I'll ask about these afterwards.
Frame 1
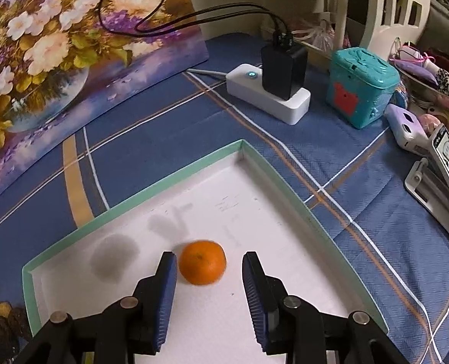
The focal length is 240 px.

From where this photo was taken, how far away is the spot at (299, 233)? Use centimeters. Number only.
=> 20.7
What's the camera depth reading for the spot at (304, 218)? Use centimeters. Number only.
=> 19.9
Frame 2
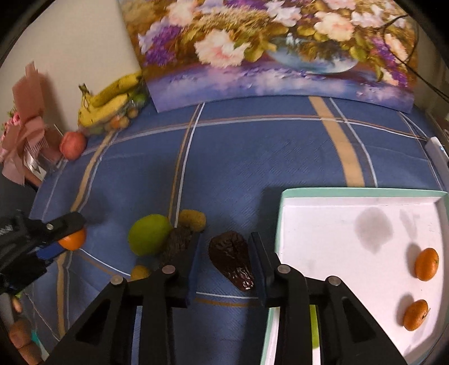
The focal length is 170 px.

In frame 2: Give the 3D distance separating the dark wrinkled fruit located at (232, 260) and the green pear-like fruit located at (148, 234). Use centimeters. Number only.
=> 8.2
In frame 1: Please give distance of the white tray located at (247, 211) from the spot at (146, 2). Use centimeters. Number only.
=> 34.1
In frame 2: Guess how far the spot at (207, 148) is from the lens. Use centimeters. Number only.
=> 22.2
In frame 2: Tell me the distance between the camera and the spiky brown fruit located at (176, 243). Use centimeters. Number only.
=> 14.3
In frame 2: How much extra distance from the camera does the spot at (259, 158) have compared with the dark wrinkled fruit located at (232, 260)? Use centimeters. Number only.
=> 6.5
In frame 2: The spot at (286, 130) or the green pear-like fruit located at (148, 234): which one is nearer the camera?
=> green pear-like fruit located at (148, 234)
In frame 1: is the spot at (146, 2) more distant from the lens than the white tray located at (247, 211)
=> yes
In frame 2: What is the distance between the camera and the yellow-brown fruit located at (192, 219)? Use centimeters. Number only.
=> 16.1
